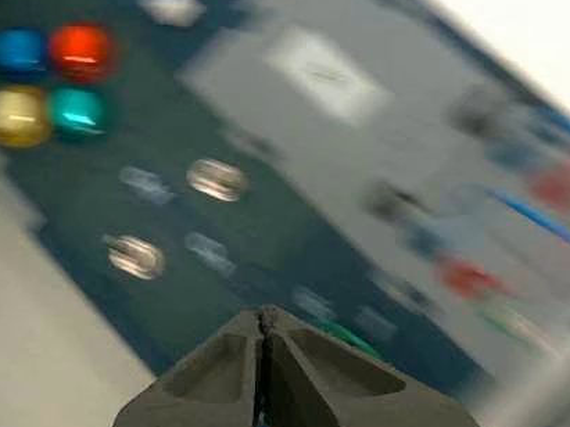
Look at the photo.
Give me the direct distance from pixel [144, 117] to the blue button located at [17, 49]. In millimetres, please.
About 76 millimeters.
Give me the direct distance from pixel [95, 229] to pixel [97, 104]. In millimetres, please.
About 63 millimeters.
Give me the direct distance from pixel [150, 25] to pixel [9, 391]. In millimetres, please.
About 242 millimeters.
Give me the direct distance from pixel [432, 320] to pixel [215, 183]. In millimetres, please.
About 119 millimeters.
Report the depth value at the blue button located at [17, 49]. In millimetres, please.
About 293 millimeters.
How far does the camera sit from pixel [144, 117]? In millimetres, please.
About 294 millimeters.
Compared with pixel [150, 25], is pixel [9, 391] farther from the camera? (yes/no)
Yes.
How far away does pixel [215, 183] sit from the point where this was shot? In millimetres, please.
About 287 millimeters.
